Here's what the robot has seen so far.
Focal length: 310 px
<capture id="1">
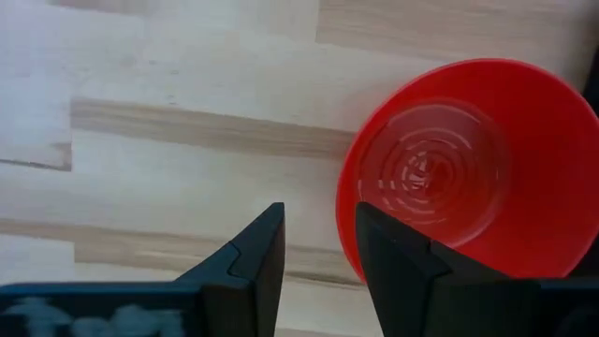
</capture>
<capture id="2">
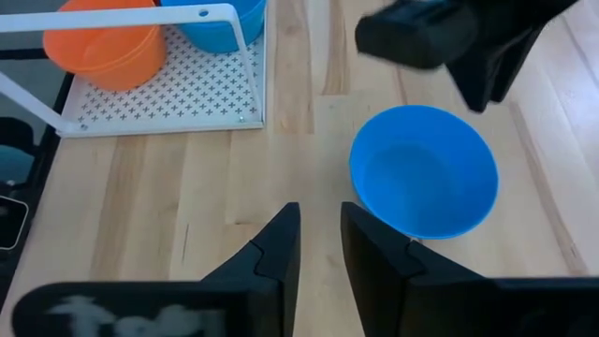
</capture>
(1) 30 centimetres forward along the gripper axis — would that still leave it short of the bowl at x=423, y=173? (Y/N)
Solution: N.
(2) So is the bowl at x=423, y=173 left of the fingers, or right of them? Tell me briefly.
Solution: The bowl at x=423, y=173? right.
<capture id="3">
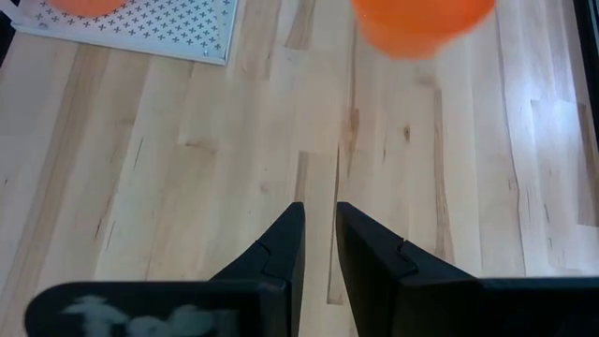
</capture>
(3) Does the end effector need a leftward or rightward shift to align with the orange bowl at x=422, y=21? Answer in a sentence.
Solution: For the orange bowl at x=422, y=21, it's right.
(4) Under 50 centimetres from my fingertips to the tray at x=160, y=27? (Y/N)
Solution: Y.
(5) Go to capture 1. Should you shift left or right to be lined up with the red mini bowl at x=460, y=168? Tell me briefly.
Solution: Looks like right.
